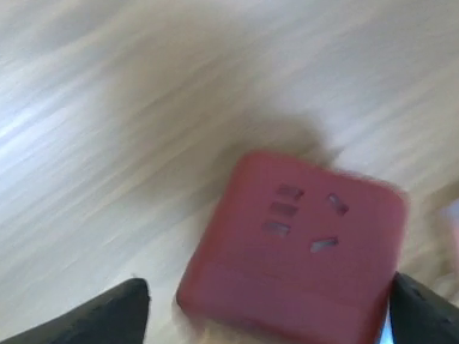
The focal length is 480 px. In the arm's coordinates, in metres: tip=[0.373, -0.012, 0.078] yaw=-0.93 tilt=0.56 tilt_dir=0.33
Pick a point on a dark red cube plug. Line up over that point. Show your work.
Dark red cube plug: pixel (290, 271)
Spot straight below the gripper: (267, 287)
Offset right in the picture ~ 0.005 m
Offset up in the picture ~ 0.011 m
Picture right, in the arm's axes = (cos(yaw), sin(yaw)) = (cos(-0.93), sin(-0.93)) = (0.598, -0.802)
Picture up, in the arm's axes = (-sin(yaw), cos(yaw)) = (0.802, 0.598)
Move = offset right * picture right + offset up * picture up = 0.005 * (0.598, -0.802) + 0.011 * (0.802, 0.598) = (0.012, 0.003) m
New position = tip + move = (0.373, -0.012) + (0.012, 0.003) = (0.385, -0.009) m
Length of the move = sqrt(0.012**2 + 0.003**2) = 0.012 m
Lined up before moving (within 0.02 m)? 0.012 < 0.02, so yes
